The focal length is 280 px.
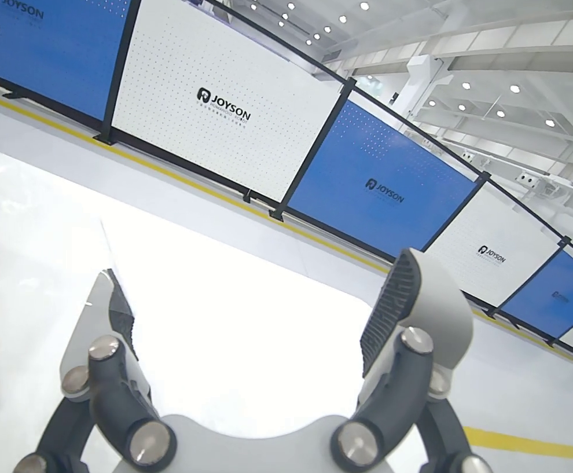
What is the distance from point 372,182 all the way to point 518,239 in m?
1.67

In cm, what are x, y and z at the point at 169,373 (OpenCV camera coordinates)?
(-8.4, 9.9, 19.0)

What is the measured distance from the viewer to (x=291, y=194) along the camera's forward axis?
238.6 centimetres

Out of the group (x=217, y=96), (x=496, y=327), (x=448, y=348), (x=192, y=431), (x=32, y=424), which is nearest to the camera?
(x=192, y=431)

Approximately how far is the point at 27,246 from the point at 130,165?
174.1 cm

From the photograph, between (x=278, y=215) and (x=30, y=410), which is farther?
(x=278, y=215)

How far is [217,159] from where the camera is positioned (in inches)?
86.41

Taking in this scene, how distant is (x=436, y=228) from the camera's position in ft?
8.72

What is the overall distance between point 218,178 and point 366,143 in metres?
1.22

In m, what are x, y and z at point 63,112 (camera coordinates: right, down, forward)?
(-1.654, -0.918, 1.904)

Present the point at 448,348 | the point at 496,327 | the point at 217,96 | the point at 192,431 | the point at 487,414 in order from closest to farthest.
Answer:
the point at 192,431 < the point at 448,348 < the point at 487,414 < the point at 217,96 < the point at 496,327

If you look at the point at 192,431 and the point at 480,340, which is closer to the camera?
the point at 192,431

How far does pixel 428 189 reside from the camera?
247.2 cm

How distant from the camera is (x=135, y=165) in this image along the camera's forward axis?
5.733 ft

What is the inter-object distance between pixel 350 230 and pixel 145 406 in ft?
8.59

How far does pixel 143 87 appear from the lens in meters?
1.91

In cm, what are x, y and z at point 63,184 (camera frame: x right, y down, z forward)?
(-26.0, -5.9, 30.2)

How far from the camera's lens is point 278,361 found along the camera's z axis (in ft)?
0.81

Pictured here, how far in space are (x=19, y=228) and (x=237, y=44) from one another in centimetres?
206.7

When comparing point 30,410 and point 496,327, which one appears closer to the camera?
point 30,410

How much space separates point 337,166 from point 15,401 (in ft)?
7.67

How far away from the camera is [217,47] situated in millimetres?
1839

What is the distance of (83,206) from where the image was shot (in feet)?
0.93
